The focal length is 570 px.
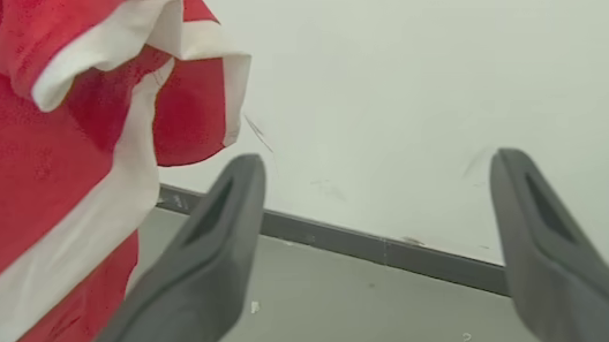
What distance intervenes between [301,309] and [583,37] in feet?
1.429

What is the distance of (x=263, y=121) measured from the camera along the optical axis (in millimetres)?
649

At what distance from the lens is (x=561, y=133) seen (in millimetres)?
488

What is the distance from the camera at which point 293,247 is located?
2.516ft

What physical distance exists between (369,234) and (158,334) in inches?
24.51

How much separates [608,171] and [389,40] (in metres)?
0.231

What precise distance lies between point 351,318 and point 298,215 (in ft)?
0.476

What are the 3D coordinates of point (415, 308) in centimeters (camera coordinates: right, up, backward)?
(13.3, -16.1, -66.6)

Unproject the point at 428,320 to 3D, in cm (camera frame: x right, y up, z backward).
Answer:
(14.5, -17.3, -65.1)

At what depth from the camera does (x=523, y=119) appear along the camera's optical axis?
497 millimetres

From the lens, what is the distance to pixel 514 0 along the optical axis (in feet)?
1.432

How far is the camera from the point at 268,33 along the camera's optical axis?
0.573 metres

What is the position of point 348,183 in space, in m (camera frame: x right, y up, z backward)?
(0.053, -0.014, -0.650)

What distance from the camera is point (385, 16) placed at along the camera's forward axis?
0.500 m

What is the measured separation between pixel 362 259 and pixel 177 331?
2.153ft

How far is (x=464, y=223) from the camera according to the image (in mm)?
608

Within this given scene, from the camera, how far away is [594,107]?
1.505ft
